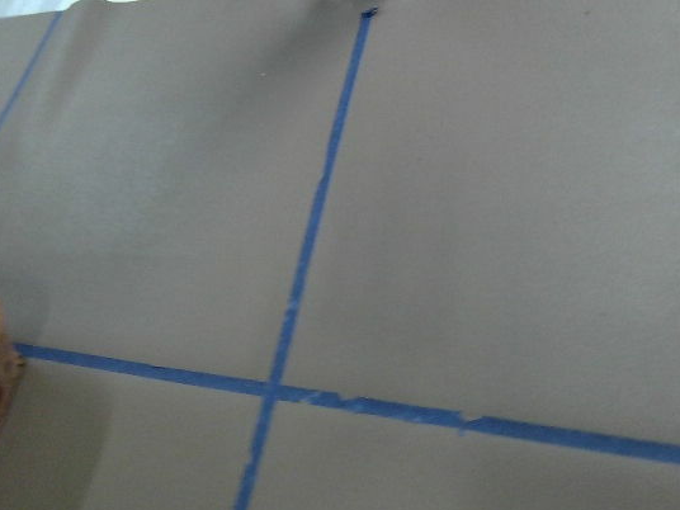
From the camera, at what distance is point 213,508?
374mm

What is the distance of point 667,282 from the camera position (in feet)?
1.161

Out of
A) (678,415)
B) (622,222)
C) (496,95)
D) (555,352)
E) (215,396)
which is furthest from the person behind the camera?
(496,95)

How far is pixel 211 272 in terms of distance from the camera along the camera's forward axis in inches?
18.02

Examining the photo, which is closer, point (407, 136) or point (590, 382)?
point (590, 382)

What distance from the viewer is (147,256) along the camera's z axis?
0.484 metres

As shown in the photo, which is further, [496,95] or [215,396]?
[496,95]

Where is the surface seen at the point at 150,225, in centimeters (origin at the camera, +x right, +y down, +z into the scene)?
(-16.1, -2.5, 49.9)

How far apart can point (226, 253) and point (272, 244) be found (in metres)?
0.039

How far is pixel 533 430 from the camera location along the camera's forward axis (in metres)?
0.340

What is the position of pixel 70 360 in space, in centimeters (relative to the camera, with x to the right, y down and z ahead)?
(-21.0, 8.3, 45.9)

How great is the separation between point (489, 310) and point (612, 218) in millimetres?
100

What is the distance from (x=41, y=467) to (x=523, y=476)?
1.087 ft

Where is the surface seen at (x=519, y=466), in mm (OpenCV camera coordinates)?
(101, 119, 333)

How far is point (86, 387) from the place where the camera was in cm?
44.3

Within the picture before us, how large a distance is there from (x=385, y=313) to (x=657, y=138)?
0.220 m

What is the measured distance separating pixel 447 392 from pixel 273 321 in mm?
133

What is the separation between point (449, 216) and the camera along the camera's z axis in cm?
41.8

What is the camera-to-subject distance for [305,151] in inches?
19.05

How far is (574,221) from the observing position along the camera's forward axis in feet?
1.273

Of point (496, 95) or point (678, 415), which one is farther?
point (496, 95)

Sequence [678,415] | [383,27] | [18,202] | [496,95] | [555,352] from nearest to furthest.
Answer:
1. [678,415]
2. [555,352]
3. [496,95]
4. [383,27]
5. [18,202]

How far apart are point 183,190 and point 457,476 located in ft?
1.045
